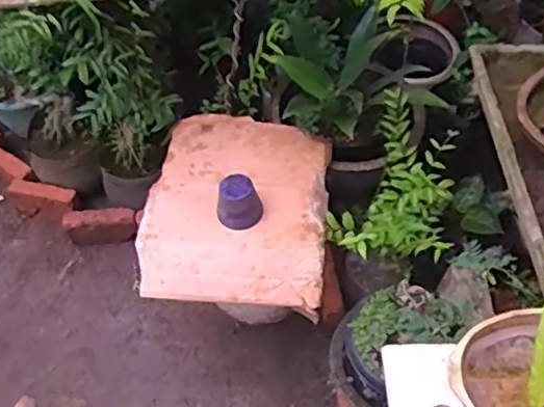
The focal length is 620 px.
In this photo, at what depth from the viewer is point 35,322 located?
163.5 centimetres

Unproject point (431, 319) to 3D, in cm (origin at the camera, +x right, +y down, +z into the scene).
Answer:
(28.3, 20.7, 113.0)

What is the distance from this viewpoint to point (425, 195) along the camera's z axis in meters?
1.327

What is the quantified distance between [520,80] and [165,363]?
1.042 m

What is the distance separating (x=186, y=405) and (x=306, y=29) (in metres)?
0.987

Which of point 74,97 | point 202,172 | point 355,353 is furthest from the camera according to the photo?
point 74,97

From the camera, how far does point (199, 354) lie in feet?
5.168

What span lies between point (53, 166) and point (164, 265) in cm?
63.8

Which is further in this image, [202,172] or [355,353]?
[202,172]

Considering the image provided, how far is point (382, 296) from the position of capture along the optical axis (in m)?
1.289

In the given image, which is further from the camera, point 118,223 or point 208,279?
point 118,223

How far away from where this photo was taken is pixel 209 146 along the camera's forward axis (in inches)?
57.25

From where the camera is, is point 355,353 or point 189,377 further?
point 189,377

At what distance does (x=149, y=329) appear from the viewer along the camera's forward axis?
1.612m

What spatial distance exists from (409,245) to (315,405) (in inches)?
17.96

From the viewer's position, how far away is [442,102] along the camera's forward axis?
1527mm

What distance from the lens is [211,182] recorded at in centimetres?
140.2

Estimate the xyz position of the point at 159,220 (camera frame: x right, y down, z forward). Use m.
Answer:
(-0.245, 0.037, 1.352)

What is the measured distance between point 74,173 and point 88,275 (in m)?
0.293

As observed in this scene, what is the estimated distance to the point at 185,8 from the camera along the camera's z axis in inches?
66.18

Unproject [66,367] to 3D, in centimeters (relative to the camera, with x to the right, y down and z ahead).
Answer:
(-52.7, 41.9, 157.3)

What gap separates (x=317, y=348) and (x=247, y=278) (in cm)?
37.8

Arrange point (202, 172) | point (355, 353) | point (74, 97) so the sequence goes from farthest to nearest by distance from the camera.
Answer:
point (74, 97), point (202, 172), point (355, 353)
